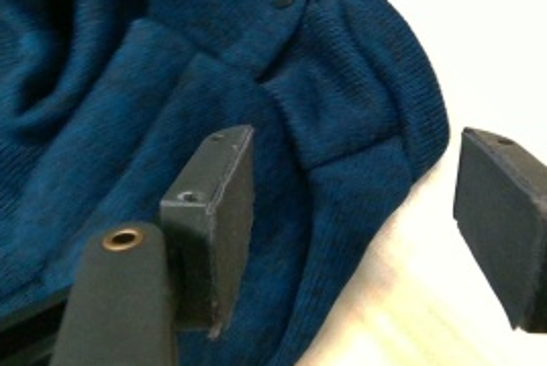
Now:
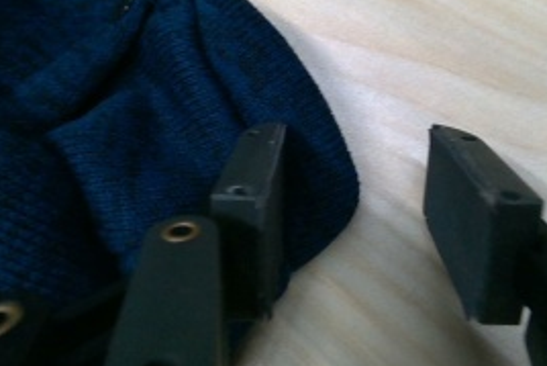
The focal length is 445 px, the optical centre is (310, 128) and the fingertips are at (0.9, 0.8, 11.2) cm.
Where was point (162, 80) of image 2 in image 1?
[321, 55]
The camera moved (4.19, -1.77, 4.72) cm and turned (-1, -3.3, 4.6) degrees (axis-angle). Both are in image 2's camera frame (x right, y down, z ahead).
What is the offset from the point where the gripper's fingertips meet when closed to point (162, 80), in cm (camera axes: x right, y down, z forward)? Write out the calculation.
In image 1: (321, 55)
Lens distortion: small
With the camera's turn undone = (321, 55) rotated by (1, 3.3, -4.6) degrees = (341, 45)
Parallax in x = 341 - 162 = 179 px
Pixels from centre = 341 - 310 = 31 px
Depth = (focal length × move right - pixels from centre × move ahead) / parallax = (445 × 4.19 - 31 × 4.72) / 179 = (1864.55 - 146.32) / 179 = 1718.23 / 179 = 9.6 cm
Right of the camera = (x - centre x) × depth / focal length = (162 - 310) × 9.6 / 445 = -3.2 cm
Down from the camera = (y - centre y) × depth / focal length = (80 - 128) × 9.6 / 445 = -1.0 cm
From the fingertips = (right, down, depth) - fingertips = (-3.2, -1.0, 9.6) - (0.9, 0.8, 11.2) = (-4.1, -1.8, -1.6) cm
Between the fingers? no
